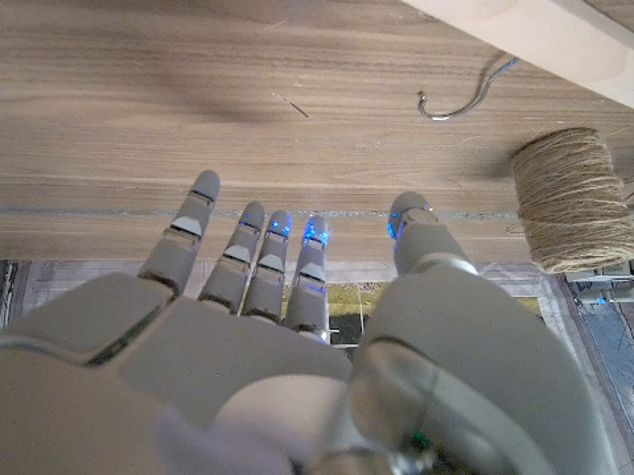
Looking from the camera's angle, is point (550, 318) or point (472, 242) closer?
point (472, 242)

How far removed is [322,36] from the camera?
18.0 centimetres

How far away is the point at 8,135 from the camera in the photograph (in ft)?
0.75

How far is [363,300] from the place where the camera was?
662 mm

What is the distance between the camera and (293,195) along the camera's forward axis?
367 mm

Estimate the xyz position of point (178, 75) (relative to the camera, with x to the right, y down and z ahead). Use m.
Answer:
(-0.095, -0.101, 0.194)

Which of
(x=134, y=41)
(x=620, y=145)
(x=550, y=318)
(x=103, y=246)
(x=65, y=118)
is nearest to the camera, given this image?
(x=134, y=41)

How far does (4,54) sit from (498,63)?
1.038 feet

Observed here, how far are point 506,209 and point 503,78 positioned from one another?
276 mm

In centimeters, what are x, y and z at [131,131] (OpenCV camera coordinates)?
(-15.9, -8.3, 23.7)

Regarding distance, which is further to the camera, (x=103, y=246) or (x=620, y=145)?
(x=103, y=246)

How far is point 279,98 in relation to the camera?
0.721 feet

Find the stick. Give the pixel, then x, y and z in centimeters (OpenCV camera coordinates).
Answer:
[559, 53], at (13.4, -9.5, 18.3)

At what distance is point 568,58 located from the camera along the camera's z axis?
18.7 cm

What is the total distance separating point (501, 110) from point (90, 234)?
550 mm

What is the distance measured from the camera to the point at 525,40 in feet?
0.57

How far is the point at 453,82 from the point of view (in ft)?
0.73

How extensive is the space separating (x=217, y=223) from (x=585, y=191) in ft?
1.34
